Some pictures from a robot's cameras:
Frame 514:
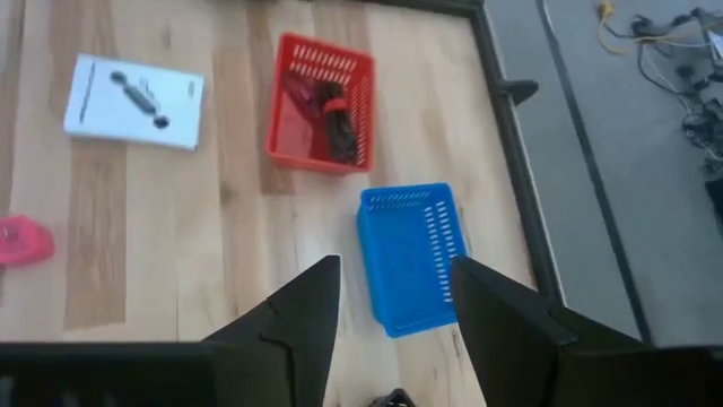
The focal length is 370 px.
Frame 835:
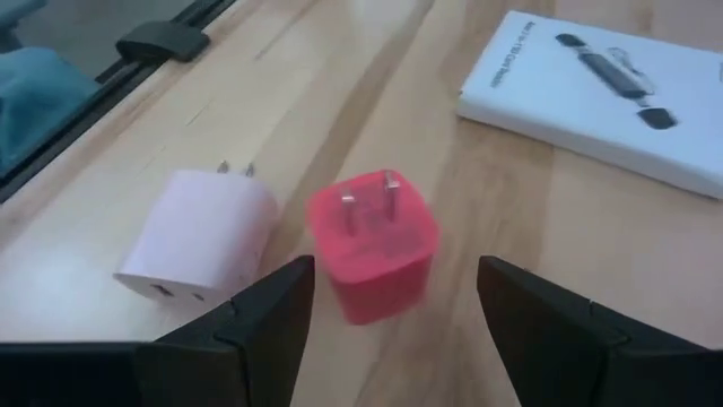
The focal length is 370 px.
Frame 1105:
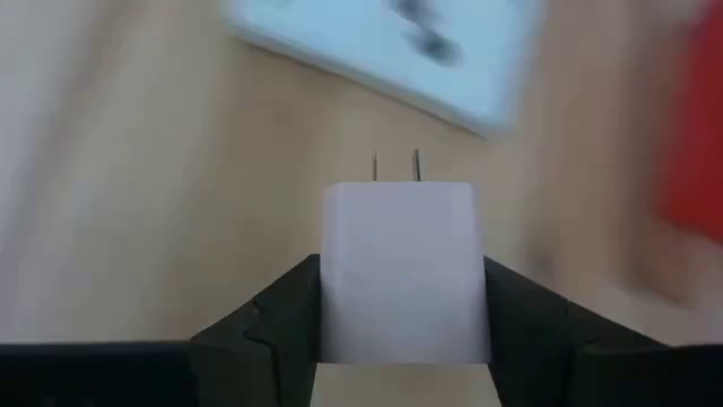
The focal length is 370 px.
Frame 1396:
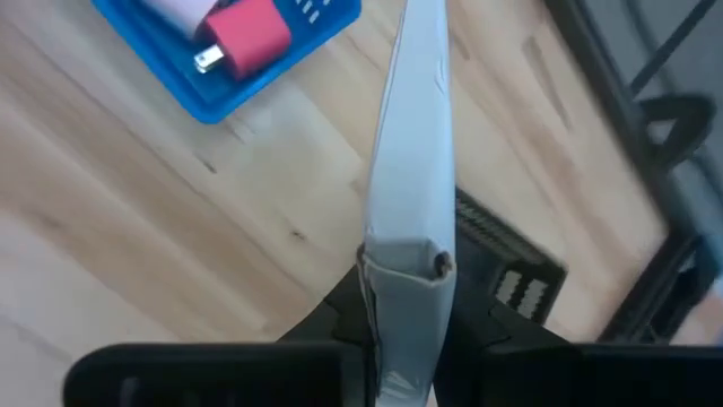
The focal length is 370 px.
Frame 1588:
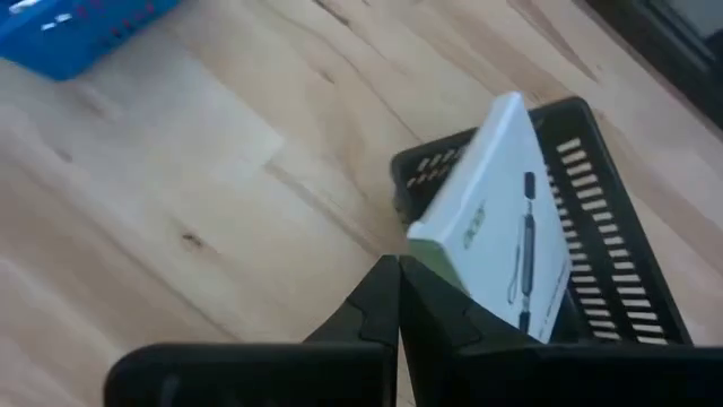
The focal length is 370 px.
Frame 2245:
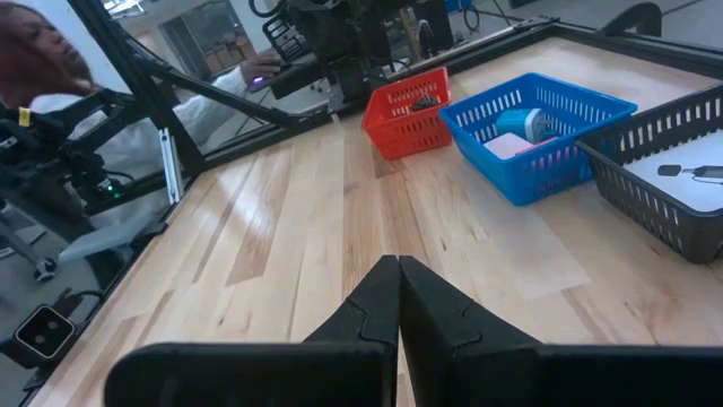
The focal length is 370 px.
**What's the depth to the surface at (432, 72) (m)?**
Approx. 0.537 m.

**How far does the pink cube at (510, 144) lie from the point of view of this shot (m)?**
Approx. 0.350 m.

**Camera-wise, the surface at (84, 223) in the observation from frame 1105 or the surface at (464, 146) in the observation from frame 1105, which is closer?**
The surface at (84, 223) in the observation from frame 1105.

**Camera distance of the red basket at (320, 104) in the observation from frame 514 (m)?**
Approx. 0.439 m.

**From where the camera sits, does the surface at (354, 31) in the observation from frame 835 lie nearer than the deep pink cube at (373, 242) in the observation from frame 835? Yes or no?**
No.

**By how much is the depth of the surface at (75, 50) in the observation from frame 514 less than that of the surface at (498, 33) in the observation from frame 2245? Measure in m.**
0.331 m.

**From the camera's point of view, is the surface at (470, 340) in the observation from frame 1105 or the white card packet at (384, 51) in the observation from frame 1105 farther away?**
The white card packet at (384, 51) in the observation from frame 1105.

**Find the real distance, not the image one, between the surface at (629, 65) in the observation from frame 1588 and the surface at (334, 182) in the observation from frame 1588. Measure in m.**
Approx. 0.247 m.

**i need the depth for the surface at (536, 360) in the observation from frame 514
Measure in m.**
Approx. 0.064 m.

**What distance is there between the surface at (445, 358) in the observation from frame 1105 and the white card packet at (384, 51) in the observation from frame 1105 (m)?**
Approx. 0.118 m.

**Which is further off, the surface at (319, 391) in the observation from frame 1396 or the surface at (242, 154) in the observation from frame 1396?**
The surface at (242, 154) in the observation from frame 1396.

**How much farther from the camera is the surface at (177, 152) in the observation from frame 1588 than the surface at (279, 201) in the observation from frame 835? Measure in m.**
0.035 m.

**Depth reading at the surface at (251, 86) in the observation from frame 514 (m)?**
Approx. 0.442 m.

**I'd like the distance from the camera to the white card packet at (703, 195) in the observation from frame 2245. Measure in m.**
Approx. 0.238 m.

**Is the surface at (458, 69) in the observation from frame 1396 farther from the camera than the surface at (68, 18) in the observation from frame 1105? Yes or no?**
Yes.

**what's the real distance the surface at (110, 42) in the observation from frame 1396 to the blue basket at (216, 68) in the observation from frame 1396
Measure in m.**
Approx. 0.059 m.

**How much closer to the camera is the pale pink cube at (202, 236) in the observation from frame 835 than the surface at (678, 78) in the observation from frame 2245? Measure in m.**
0.269 m.

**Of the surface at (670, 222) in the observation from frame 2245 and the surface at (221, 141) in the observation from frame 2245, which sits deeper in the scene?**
The surface at (221, 141) in the observation from frame 2245.

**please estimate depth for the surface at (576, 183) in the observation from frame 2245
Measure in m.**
Approx. 0.312 m.

